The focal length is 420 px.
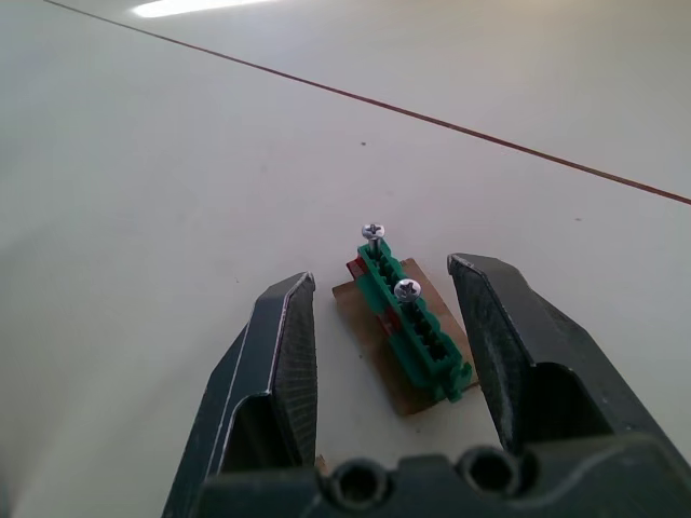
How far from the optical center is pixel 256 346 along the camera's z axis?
0.070 m

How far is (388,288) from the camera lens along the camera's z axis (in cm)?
11.5

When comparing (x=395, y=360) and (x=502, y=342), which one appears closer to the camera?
(x=502, y=342)

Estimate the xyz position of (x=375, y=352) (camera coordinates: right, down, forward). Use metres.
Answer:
(0.008, 0.027, 0.124)

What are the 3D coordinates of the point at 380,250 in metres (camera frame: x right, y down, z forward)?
(0.009, -0.002, 0.123)

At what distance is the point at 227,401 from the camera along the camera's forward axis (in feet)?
0.206

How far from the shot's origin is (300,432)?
0.070 m

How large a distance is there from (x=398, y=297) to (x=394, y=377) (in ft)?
0.084

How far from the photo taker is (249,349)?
7.0 centimetres

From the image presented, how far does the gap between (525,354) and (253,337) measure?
0.143 ft

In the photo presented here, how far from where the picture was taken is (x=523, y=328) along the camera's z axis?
6.6 centimetres

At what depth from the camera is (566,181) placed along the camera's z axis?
0.158m

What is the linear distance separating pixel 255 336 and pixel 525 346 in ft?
0.143

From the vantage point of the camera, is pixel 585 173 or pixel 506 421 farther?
pixel 585 173

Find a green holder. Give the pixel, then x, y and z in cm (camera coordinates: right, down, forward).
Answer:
(416, 329), at (1.7, 1.8, 10.7)

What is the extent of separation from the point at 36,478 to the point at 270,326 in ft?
0.310

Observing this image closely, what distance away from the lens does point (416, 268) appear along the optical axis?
13.7 centimetres
